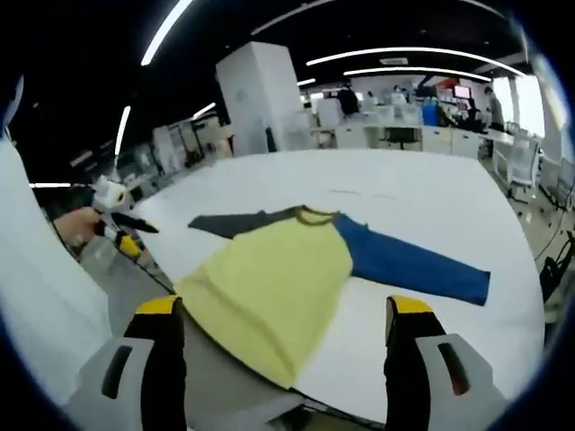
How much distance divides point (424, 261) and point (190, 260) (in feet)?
1.97

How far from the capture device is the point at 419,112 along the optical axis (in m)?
1.65

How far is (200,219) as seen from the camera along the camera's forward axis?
2.414 ft

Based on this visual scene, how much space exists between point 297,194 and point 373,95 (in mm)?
6572

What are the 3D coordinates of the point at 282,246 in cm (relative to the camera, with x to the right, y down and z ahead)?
(-0.4, 7.5, 46.7)

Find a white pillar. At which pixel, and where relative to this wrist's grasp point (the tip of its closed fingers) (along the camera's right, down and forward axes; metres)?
(260, 99), offset (-0.384, -1.952, 2.534)

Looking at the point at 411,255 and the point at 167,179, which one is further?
the point at 167,179

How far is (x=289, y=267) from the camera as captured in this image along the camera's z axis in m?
0.40

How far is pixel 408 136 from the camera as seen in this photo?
2.51 metres

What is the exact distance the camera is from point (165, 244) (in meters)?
0.63

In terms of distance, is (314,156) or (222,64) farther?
(222,64)

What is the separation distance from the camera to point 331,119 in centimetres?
235.8

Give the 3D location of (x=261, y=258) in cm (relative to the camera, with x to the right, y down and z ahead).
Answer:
(-5.3, 10.0, 44.7)

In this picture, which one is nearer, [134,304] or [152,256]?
[134,304]

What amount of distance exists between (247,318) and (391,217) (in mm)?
422

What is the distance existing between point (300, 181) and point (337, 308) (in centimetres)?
61.2

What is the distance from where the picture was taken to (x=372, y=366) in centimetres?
18.1

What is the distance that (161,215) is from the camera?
0.96m
